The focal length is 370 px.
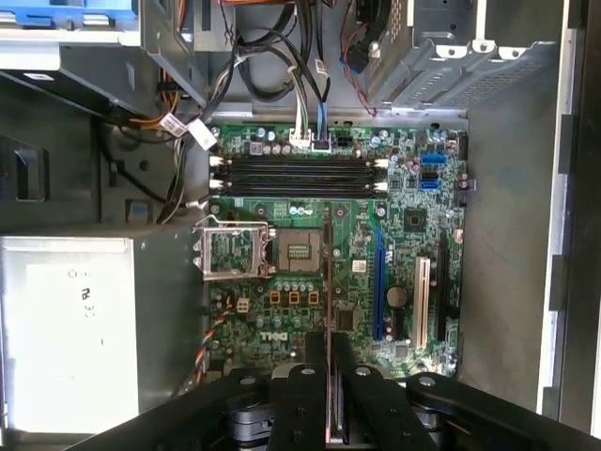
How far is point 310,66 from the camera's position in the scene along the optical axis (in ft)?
1.140

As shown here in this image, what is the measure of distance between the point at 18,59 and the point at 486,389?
1.334ft

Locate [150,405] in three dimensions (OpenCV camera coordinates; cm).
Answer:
(-9.7, 11.3, 23.7)

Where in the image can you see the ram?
(328,283)

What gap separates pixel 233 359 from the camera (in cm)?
36.4

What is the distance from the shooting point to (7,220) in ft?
0.785

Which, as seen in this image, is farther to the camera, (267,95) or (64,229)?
(267,95)

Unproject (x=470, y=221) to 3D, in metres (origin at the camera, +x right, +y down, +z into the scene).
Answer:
(0.159, -0.008, 0.348)

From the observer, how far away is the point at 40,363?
0.706ft

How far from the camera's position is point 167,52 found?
9.37 inches

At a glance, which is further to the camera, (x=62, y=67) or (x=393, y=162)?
(x=393, y=162)

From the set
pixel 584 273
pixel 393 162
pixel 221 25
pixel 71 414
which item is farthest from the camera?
pixel 393 162

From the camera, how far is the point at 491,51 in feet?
0.674

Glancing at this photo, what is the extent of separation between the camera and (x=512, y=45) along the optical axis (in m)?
0.282

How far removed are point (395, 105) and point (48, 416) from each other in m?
0.347

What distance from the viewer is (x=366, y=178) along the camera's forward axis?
34.5cm

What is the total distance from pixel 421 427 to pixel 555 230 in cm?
17.4

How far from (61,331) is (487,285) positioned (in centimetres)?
31.7
